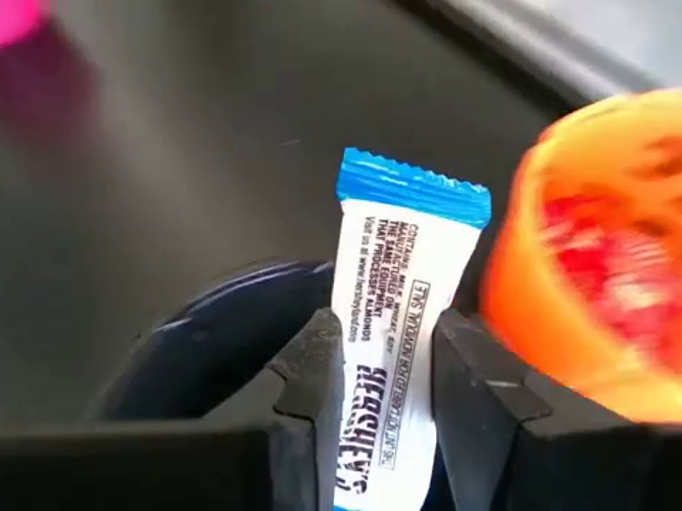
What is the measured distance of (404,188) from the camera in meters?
0.10

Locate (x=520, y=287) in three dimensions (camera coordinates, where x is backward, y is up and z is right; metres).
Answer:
(-0.239, -0.017, 0.094)

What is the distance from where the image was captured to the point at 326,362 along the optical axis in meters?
0.07

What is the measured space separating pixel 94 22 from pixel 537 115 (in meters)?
0.46

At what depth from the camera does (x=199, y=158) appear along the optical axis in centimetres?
39.6

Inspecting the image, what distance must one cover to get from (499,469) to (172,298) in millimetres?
306

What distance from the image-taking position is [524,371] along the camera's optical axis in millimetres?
72

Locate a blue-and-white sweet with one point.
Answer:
[391,327]

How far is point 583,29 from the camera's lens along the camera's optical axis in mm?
499

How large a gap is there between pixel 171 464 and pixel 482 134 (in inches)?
16.62

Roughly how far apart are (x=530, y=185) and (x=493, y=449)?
0.18 m

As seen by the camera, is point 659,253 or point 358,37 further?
point 358,37

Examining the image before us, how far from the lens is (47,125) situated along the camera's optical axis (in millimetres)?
411

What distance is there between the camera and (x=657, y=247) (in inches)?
11.84

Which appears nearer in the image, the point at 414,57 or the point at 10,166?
the point at 10,166

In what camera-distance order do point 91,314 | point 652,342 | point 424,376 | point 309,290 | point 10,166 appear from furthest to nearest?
1. point 10,166
2. point 91,314
3. point 652,342
4. point 309,290
5. point 424,376

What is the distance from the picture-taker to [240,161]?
1.296 ft

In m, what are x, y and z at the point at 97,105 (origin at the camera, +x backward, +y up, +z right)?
(-0.423, 0.138, -0.225)
